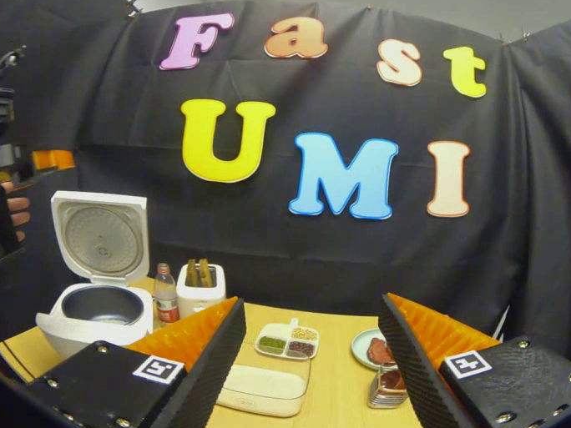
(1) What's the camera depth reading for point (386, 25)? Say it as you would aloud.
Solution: Twenty-nine inches.
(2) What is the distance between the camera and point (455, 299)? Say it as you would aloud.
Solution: Thirty-two inches.
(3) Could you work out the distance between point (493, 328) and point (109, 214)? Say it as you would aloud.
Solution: Forty-nine inches.
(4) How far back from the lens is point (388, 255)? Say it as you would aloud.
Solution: Thirty-four inches.
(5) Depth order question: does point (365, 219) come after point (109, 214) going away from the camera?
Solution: Yes.
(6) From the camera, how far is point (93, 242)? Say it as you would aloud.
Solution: Nineteen inches.
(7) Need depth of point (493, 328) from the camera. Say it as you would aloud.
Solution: Twenty-seven inches.
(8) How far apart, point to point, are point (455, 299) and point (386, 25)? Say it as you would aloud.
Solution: Forty-nine inches.
